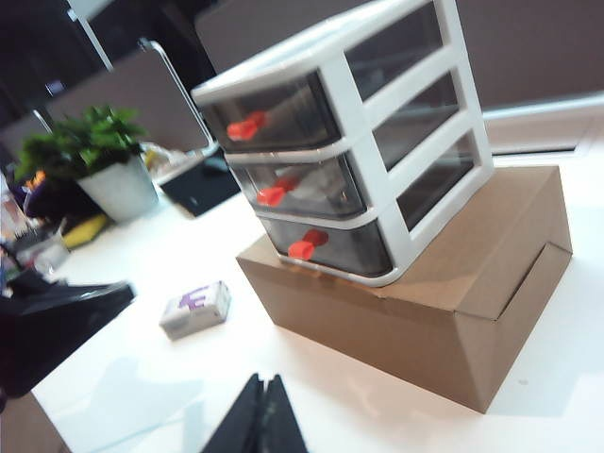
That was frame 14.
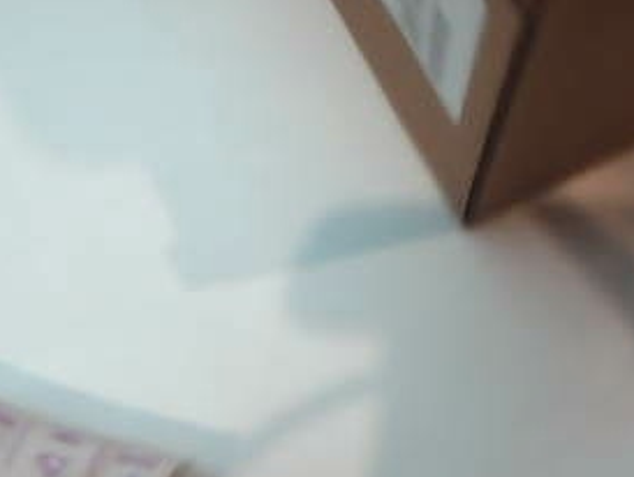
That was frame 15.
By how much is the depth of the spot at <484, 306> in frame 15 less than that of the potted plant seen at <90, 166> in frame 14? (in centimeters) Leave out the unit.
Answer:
71.9
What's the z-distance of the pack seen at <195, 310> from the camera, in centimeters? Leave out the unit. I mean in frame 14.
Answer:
49.4
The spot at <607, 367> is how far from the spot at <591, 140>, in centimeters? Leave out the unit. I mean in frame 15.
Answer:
4.3
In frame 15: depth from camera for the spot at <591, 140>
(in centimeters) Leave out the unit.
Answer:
19.4
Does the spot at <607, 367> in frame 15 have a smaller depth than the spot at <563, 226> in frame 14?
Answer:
Yes
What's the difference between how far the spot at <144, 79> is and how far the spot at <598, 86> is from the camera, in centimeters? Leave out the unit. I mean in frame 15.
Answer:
5.6
